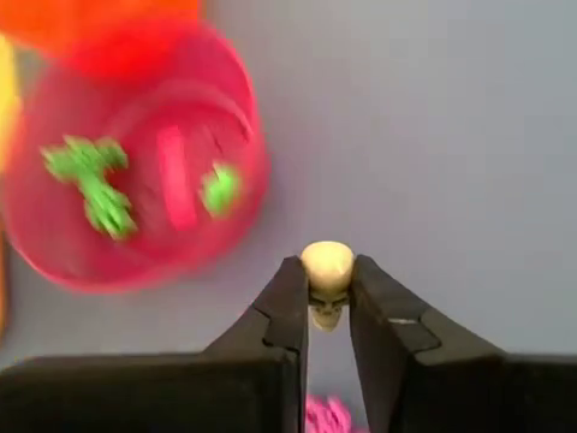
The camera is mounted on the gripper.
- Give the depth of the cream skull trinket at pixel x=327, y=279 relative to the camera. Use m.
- 0.098 m
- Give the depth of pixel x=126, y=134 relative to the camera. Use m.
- 0.207 m
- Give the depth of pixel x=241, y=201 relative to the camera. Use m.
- 0.153 m
